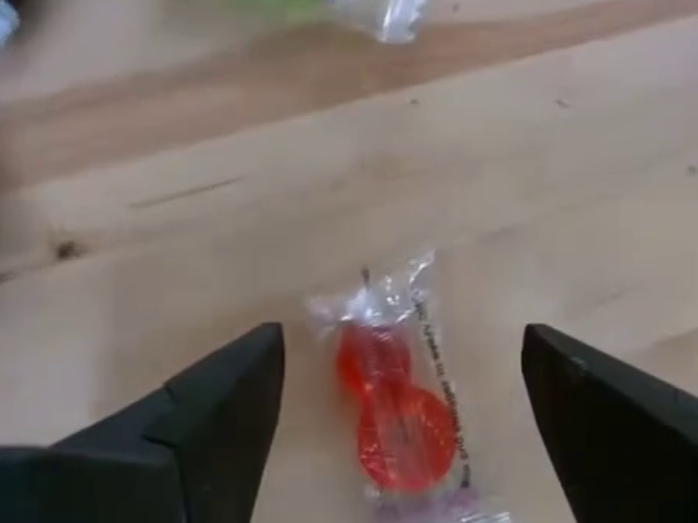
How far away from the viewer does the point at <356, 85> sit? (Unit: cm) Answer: roughly 13.3 centimetres
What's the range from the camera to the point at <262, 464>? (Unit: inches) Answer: roughly 3.6 inches
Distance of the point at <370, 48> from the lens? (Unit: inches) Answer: roughly 5.2 inches
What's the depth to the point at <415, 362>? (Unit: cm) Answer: roughly 13.4 centimetres
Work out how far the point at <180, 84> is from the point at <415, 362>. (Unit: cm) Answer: roughly 9.4 centimetres
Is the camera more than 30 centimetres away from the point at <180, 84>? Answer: nope
